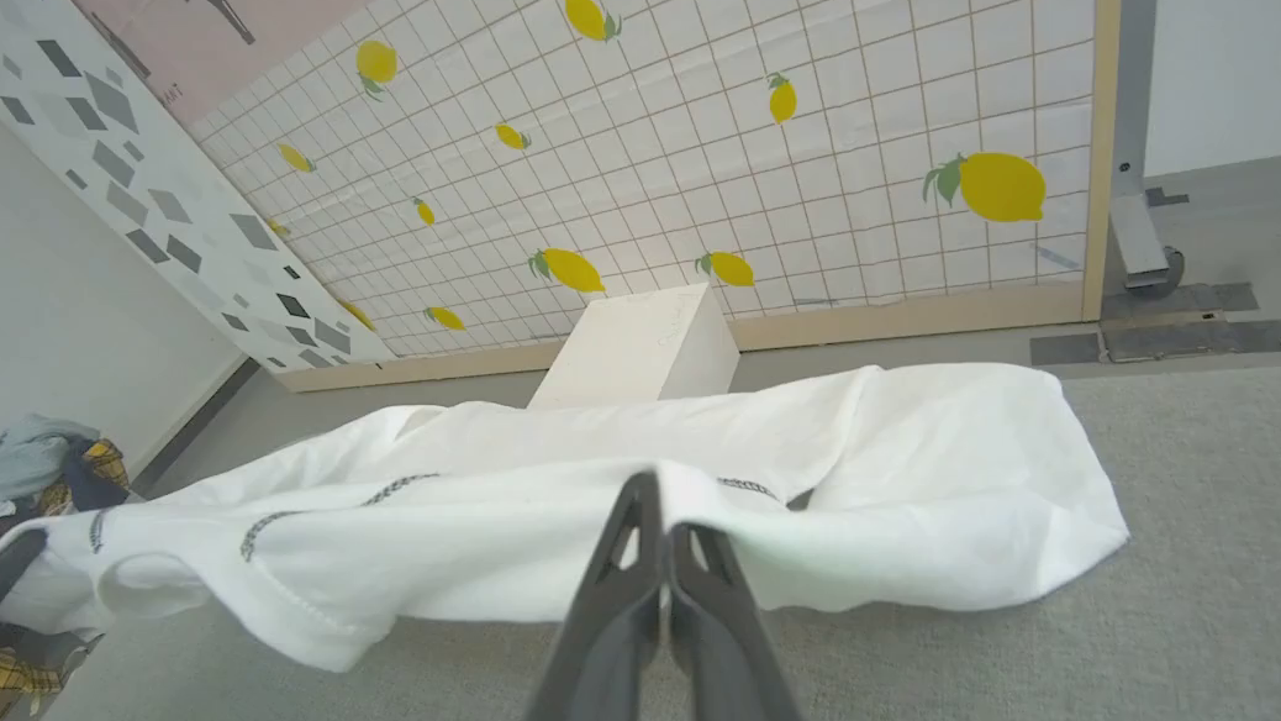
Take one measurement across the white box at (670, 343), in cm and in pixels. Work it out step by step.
Real span: about 26.5 cm
Endpoints: (558, 355), (731, 337)
Apparent span = sqrt((731 - 558)^2 + (355 - 337)^2) = 174 px
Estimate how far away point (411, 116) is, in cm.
84.7
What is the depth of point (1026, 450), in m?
0.257
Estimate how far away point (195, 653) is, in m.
0.412
